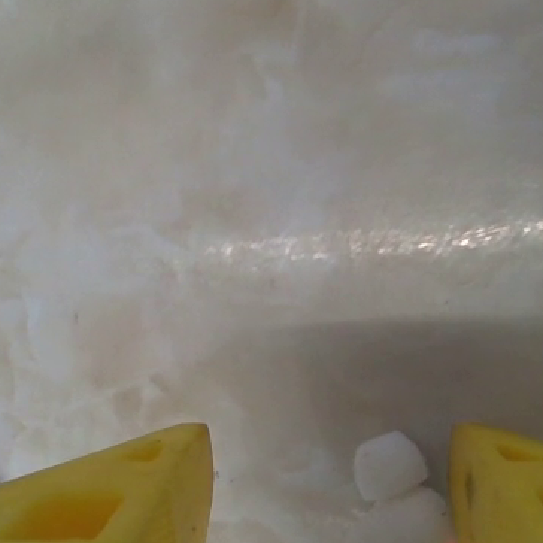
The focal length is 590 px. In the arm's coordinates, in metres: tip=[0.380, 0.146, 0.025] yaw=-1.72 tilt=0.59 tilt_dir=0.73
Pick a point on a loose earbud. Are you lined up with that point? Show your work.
Loose earbud: at (388, 466)
Spot straight below the gripper: (366, 420)
Error right in the image ≈ 0.005 m
Error up in the image ≈ -0.006 m
Image right, in the arm's axes = (cos(yaw), sin(yaw)) = (cos(-1.72), sin(-1.72)) = (-0.149, -0.989)
Image up, in the arm's axes = (-sin(yaw), cos(yaw)) = (0.989, -0.149)
Move = error right × image right + error up × image up = 0.005 × (-0.149, -0.989) + (-0.006) × (0.989, -0.149) = (-0.007, -0.004) m
Goal = tip + move = (0.380, 0.146) + (-0.007, -0.004) = (0.373, 0.142) m
Distance to move = √((-0.007)² + (-0.004)²) = 0.008 m
Lined up (within 0.02 m)? 0.008 < 0.02, so yes
